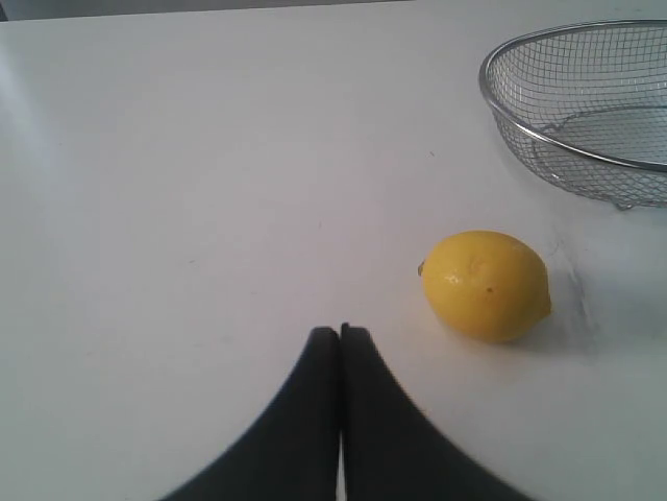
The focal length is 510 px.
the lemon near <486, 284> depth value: 0.24 m.
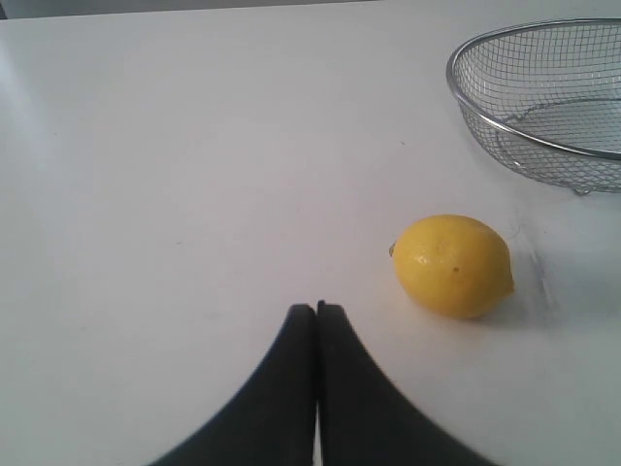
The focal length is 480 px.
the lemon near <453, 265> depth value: 0.24 m.
